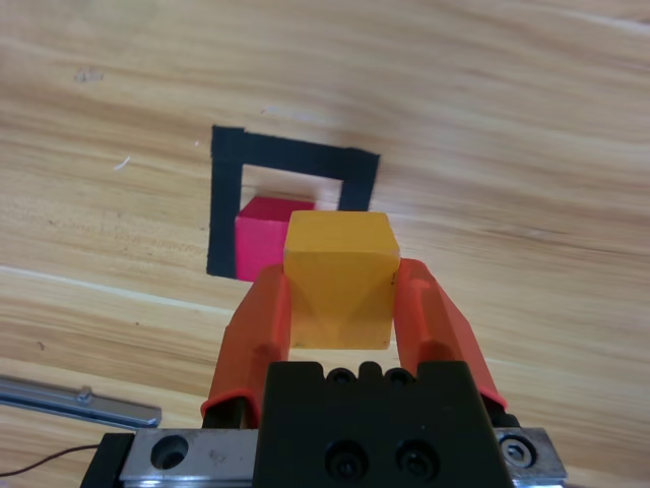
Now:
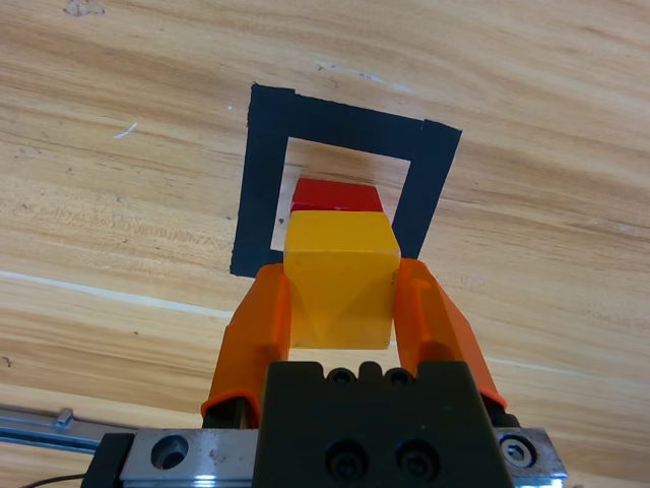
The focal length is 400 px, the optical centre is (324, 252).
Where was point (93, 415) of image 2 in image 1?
[108, 392]
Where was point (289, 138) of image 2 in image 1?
[244, 165]
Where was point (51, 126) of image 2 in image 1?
[68, 162]
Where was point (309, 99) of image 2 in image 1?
[256, 135]
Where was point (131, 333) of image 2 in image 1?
[134, 324]
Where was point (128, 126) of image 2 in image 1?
[123, 160]
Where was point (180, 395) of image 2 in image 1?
[175, 377]
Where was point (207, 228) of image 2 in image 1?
[187, 237]
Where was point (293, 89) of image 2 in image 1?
[243, 128]
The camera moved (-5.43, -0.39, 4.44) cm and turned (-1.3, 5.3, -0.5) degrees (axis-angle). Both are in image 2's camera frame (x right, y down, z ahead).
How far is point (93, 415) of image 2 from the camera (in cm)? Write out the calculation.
Match in image 1: (108, 392)
Lens distortion: small
Without the rotation = (108, 392) rotated by (1.3, -5.3, 0.5) degrees = (58, 387)
Disparity in x = 58 − 93 = -35 px
Pixels from centre = 58 − 324 = -266 px
Depth = (focal length × move right − pixels from centre × move ahead) ÷ disparity = (400 × (-5.43) − (-266) × 4.44) ÷ (-35) = (-2172 − (-1181.04)) ÷ (-35) = -990.96 ÷ (-35) = 28.3 cm
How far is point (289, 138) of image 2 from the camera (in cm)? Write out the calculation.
Match in image 1: (244, 165)
Lens distortion: small
Without the rotation = (244, 165) rotated by (1.3, -5.3, 0.5) degrees = (205, 152)
Disparity in x = 205 − 289 = -84 px
Pixels from centre = 205 − 324 = -119 px
Depth = (focal length × move right − pixels from centre × move ahead) ÷ disparity = (400 × (-5.43) − (-119) × 4.44) ÷ (-84) = (-2172 − (-528.36)) ÷ (-84) = -1643.64 ÷ (-84) = 19.6 cm
